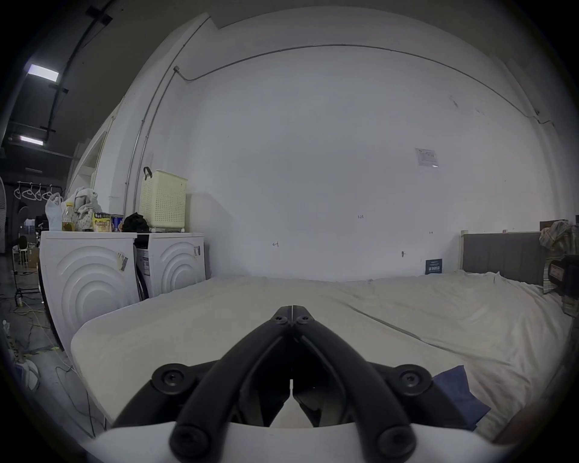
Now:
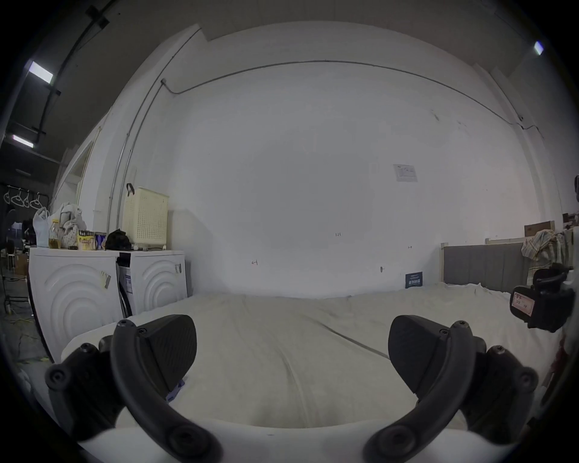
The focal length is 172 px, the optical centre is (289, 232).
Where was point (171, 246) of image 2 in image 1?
[190, 229]
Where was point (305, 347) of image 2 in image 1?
[334, 327]
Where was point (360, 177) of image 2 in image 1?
[382, 160]
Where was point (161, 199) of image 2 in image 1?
[179, 182]
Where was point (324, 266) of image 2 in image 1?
[346, 249]
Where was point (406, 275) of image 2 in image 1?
[427, 262]
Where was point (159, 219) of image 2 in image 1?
[178, 202]
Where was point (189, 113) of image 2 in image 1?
[205, 98]
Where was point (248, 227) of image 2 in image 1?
[269, 208]
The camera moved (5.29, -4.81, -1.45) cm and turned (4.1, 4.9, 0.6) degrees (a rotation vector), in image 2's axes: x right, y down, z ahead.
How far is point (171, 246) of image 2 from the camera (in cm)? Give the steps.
Same point in image 1: (190, 229)
Lens distortion: too large to triangulate
Depth by eye ~ 142.0 cm
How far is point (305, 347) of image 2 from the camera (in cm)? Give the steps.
Same point in image 1: (334, 327)
Lens distortion: too large to triangulate
Depth by eye ~ 50.9 cm
